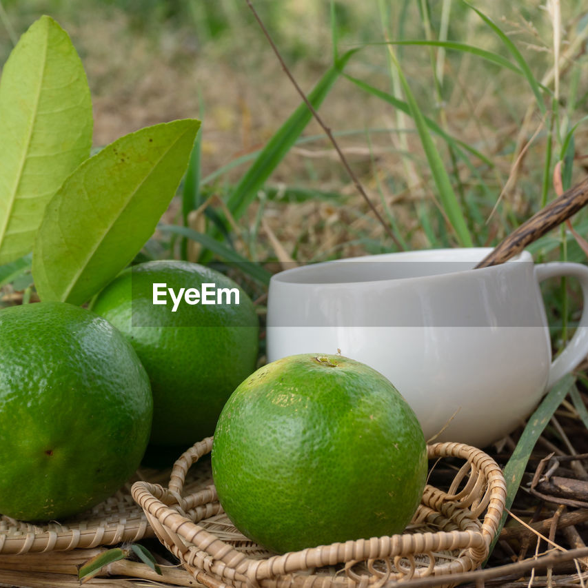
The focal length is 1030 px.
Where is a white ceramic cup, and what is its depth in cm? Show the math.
Position in the image: (439, 330)
Edge pixels: (269, 304), (587, 351)
Span in the image = √((587 − 269)² + (351 − 304)²) = 321 px
Real span ≈ 10.9 cm
Distance = focal length × real span ÷ span in the image = 1030 × 10.9 ÷ 321 = 35.0 cm
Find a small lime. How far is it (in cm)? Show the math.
Position in the image: (318, 455)
Edge pixels: (212, 453), (425, 456)
Span in the image = √((425 − 212)² + (456 − 453)²) = 213 px
Real span ≈ 6.1 cm
Distance = focal length × real span ÷ span in the image = 1030 × 6.1 ÷ 213 = 29.5 cm
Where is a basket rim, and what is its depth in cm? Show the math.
Position in the image: (317, 553)
Edge pixels: (156, 530), (500, 519)
Span in the image = √((500 − 156)² + (530 − 519)²) = 344 px
Real span ≈ 9.4 cm
Distance = focal length × real span ÷ span in the image = 1030 × 9.4 ÷ 344 = 28.1 cm
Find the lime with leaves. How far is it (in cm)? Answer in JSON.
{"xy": [40, 411], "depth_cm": 30.8}
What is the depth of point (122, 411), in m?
0.323
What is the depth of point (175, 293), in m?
0.367
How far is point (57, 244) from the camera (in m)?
0.363
